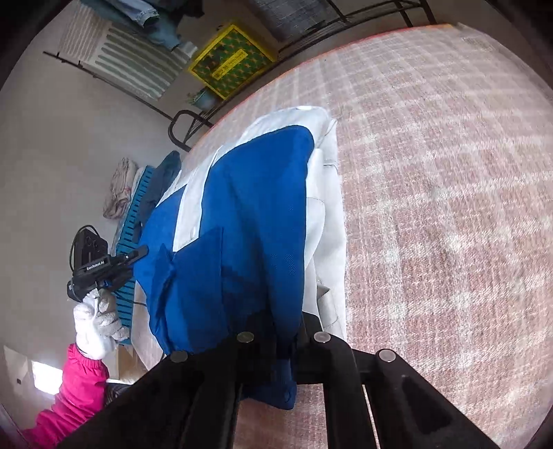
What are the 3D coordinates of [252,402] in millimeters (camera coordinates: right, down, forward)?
(-27, 169, 171)

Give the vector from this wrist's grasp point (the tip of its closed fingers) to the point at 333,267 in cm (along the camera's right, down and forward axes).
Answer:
(4.3, -1.4, 3.7)

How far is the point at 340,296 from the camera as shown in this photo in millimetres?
159

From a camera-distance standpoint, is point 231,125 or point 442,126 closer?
point 442,126

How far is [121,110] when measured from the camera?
1.19 m

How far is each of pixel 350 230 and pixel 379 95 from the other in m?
0.18

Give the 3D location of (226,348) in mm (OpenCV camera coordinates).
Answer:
(-21, 43, 74)

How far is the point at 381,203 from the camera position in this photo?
163mm

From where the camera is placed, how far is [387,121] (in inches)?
7.08

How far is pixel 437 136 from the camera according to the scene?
140 mm

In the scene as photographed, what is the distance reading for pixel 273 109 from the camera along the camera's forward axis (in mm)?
328

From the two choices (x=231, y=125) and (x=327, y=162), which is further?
(x=231, y=125)

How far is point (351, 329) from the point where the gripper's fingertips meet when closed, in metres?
0.07

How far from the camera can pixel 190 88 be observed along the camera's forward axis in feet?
2.99

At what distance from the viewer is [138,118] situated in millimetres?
1329

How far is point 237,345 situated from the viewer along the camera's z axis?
0.08 metres

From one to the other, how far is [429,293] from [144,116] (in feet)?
6.73

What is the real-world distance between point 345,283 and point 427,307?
0.07 m

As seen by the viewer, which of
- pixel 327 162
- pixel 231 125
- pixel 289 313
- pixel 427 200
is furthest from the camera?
pixel 231 125

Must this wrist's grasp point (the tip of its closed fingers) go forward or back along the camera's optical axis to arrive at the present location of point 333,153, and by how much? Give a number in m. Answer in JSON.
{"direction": "forward", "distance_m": 0.077}

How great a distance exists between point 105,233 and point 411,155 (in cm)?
291.4

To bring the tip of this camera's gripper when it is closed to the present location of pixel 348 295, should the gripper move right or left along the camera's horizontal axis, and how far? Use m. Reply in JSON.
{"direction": "right", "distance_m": 0.054}

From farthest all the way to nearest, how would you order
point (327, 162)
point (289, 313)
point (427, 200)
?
point (327, 162)
point (427, 200)
point (289, 313)

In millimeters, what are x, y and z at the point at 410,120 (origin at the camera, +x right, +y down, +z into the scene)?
(135, -122, 163)

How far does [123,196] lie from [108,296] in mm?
1833

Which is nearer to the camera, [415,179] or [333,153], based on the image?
[415,179]

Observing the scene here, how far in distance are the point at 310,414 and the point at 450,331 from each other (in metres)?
0.13
